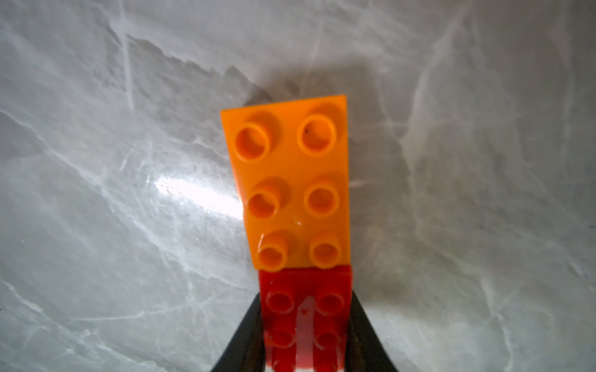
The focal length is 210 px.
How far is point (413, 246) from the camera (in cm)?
8.6
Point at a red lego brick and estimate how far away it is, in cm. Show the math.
Position in the image: (305, 296)
Endpoints: (263, 322), (348, 317)
Size in the image = sqrt((348 - 263)^2 + (322 - 317)^2) = 85 px
True size: about 3.1 cm
Depth = focal length * true size / size in the image = 210 * 3.1 / 85 = 7.7 cm
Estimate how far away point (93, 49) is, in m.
0.066
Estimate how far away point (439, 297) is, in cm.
9.5
